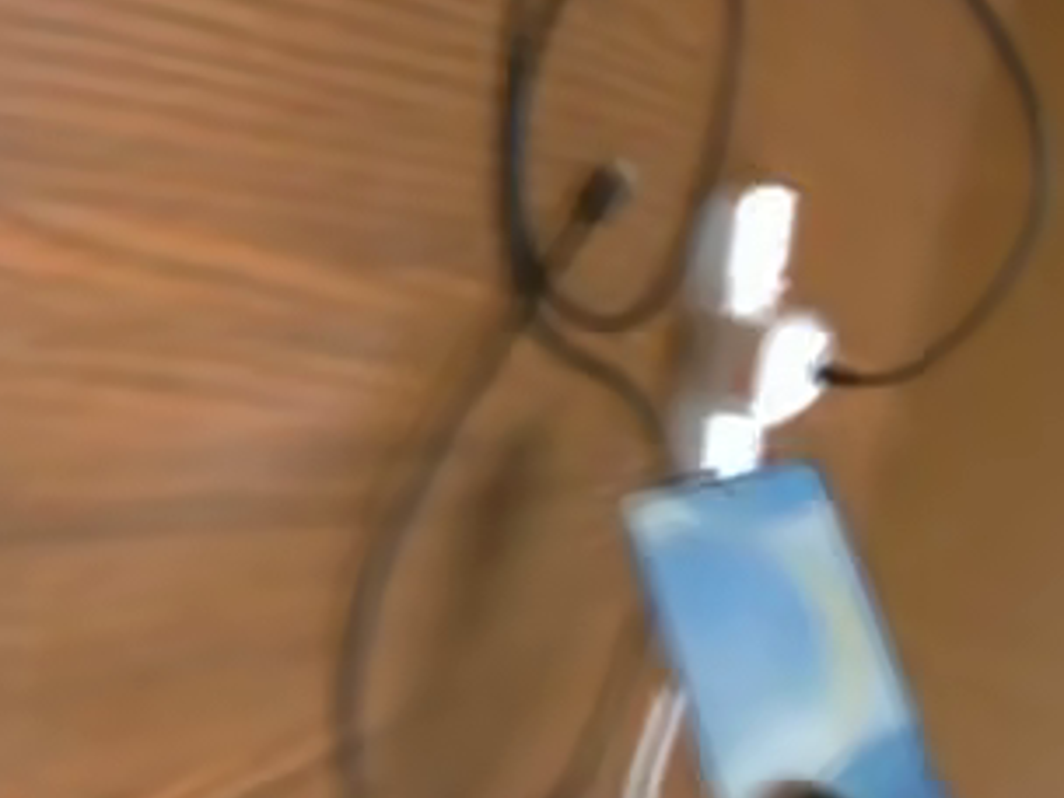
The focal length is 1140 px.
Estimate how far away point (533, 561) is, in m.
0.500
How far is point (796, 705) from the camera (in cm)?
38.7
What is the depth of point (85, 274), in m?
0.277
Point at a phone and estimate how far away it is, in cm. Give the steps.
Location: (761, 589)
Opposite edges: (690, 717), (894, 656)
Apparent span = sqrt((894 - 690)^2 + (717 - 656)^2) = 213 px
Real span ≈ 7.6 cm
Distance = focal length * real span / apparent span = 1140 * 7.6 / 213 = 40.7 cm
